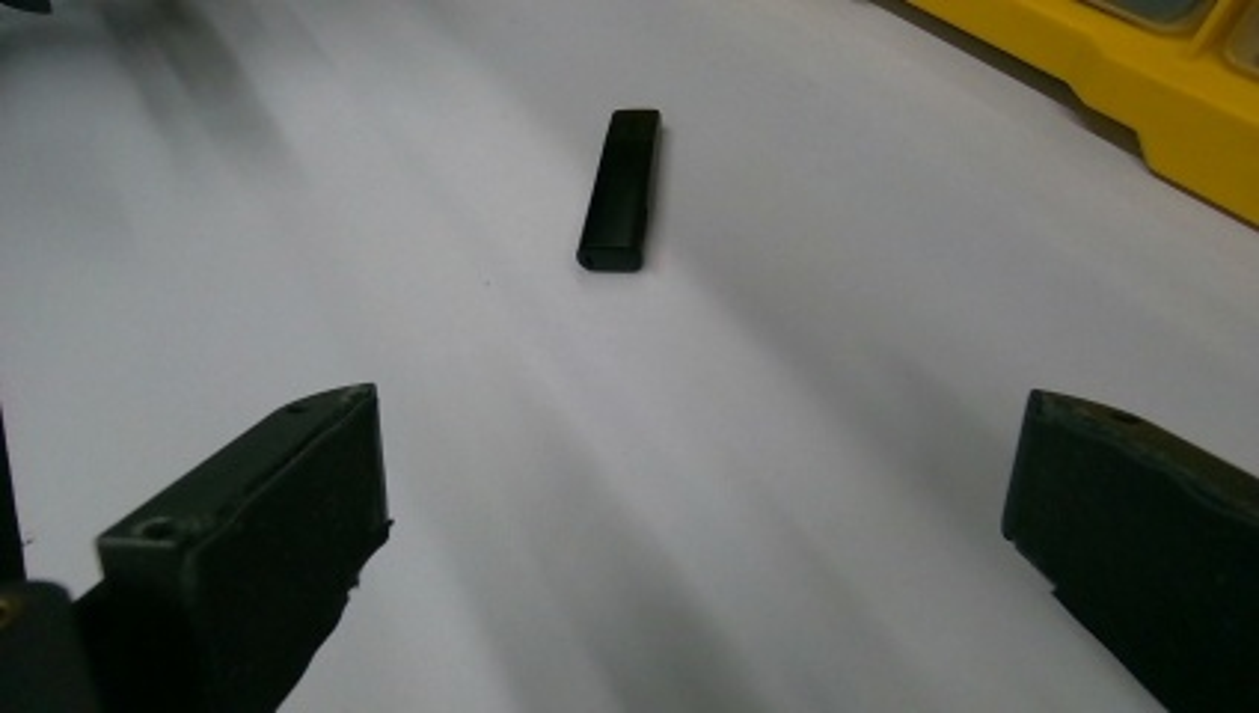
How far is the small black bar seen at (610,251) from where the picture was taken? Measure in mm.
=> 179
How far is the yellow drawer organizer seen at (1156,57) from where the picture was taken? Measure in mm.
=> 170
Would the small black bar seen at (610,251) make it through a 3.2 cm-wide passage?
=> yep
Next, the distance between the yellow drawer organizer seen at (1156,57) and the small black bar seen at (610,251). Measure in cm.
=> 15.3
